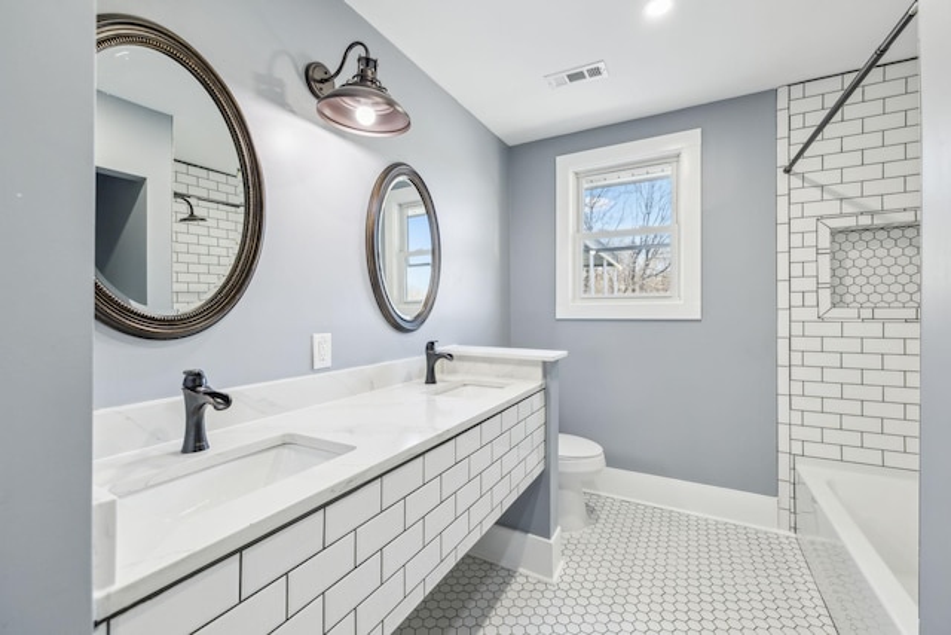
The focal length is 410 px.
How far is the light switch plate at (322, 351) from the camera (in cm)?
152.4
